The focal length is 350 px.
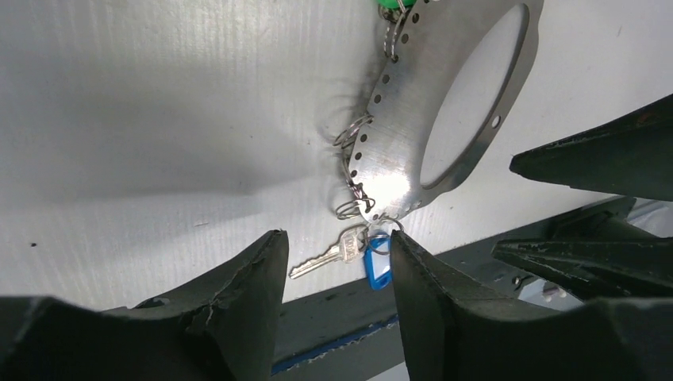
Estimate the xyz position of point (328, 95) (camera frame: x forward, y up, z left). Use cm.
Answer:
(15.5, 4.4, 0.6)

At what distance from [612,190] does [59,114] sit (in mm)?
217

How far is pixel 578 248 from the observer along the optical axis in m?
0.122

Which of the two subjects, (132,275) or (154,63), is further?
(132,275)

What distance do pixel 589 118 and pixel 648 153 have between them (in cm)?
20.4

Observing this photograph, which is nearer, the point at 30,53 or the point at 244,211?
the point at 30,53

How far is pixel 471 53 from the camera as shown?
18.9 centimetres

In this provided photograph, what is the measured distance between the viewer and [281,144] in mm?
154

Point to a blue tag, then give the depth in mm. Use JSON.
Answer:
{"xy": [378, 269], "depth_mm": 230}

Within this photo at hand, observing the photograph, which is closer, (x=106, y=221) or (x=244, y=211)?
(x=106, y=221)

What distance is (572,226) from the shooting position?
394 mm

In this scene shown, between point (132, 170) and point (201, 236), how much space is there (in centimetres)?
4.1

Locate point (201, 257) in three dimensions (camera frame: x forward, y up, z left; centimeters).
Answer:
(15.8, -3.0, 6.4)

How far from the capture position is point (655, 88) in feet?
1.144

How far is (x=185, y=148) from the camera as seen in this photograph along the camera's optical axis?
0.132 m

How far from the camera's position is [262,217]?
0.165 m

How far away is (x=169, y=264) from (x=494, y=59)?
8.07 inches

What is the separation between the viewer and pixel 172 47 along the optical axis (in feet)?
0.378

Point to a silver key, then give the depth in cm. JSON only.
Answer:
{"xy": [325, 255], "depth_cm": 20.0}
